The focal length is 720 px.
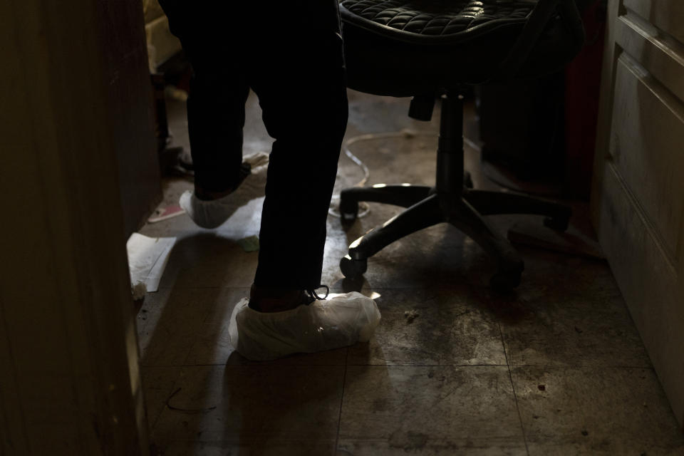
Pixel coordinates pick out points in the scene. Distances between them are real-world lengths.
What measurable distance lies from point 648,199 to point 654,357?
280 millimetres

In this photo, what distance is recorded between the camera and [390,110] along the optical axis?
9.62 feet

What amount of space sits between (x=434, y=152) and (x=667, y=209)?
127 cm

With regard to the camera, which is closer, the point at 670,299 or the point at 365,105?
the point at 670,299

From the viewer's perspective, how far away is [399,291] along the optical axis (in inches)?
59.1

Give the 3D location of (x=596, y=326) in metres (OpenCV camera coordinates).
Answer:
(0.48, 0.19, 1.35)

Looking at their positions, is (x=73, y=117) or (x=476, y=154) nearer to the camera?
(x=73, y=117)

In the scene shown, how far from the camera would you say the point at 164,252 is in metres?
1.68

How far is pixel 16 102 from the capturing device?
2.41ft

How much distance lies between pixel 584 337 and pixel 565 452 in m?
0.35

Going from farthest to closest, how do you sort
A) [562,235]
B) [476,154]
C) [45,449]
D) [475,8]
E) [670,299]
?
[476,154], [562,235], [475,8], [670,299], [45,449]

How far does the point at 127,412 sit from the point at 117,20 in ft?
3.12

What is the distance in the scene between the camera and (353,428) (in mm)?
1078

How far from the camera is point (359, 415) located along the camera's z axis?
1.11m

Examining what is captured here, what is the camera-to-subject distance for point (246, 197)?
174 cm

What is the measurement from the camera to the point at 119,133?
1538mm

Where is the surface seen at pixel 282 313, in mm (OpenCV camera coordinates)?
(-100, 145, 1211)

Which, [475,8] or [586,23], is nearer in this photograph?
[475,8]

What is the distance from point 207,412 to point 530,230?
3.15 feet

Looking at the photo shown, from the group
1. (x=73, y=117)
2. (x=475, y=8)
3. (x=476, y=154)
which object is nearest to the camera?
(x=73, y=117)

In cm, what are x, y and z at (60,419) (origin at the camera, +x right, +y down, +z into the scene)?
(-34, 23, 87)

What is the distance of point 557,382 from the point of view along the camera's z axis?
1180 millimetres

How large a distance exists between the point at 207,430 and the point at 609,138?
1111mm
